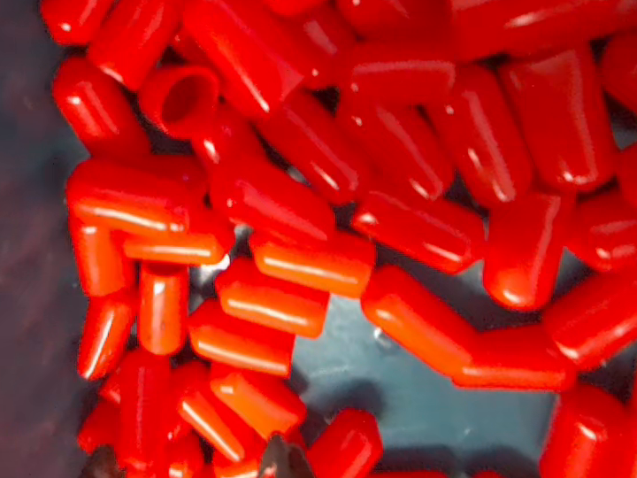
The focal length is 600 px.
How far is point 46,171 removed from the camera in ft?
0.368

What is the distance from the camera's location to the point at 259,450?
0.490 ft

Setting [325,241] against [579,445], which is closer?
[325,241]

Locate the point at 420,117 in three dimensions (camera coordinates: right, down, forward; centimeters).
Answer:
(1.7, -2.0, 10.9)

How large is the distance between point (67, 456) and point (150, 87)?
3.64 inches

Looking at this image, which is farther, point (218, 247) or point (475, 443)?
point (475, 443)

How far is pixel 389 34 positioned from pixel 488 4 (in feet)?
0.052

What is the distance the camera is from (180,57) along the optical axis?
107 millimetres

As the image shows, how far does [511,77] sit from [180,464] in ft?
0.367

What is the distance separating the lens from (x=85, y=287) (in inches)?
5.02

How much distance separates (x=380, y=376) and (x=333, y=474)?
0.078 feet

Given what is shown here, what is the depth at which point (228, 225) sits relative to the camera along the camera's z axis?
0.399 feet

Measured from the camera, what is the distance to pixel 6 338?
4.37 inches

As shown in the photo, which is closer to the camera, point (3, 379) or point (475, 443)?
point (3, 379)

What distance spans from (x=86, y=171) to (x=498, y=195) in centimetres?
7.4

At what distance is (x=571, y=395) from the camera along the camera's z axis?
14.0 centimetres

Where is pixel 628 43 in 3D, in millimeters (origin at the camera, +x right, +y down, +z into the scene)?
(47, -29, 102)

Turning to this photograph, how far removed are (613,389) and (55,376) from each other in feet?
0.388

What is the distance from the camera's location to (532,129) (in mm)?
109

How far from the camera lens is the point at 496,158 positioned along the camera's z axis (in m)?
0.110

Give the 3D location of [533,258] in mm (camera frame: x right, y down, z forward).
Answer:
(36, 2, 118)
